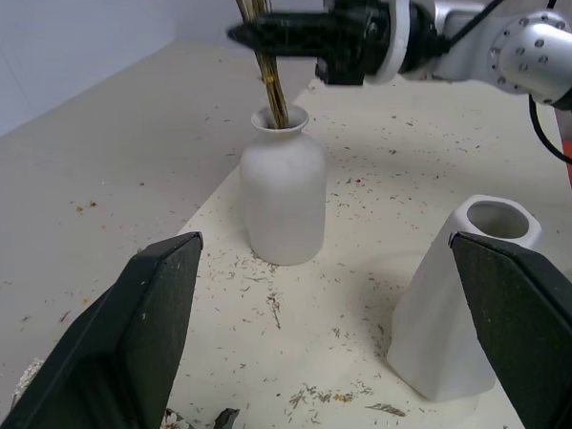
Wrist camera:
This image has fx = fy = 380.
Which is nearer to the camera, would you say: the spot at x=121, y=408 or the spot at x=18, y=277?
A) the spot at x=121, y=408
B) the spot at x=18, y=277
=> A
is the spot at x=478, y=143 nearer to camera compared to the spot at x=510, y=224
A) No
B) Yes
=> A
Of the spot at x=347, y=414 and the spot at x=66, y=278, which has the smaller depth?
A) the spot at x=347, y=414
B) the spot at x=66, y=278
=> A
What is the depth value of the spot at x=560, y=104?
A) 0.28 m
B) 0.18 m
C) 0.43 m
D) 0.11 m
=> A
